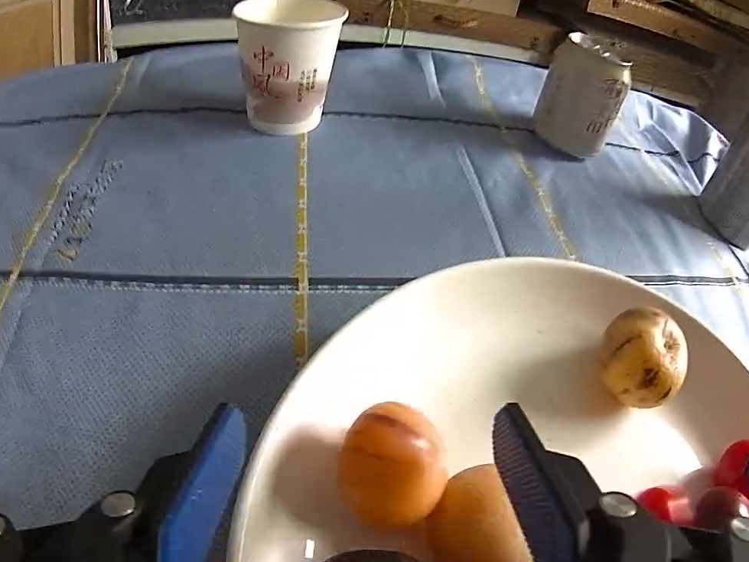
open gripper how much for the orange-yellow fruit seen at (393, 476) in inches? 1.2
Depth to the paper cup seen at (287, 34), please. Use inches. 9.5
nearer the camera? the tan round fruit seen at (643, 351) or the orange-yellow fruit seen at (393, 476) orange-yellow fruit
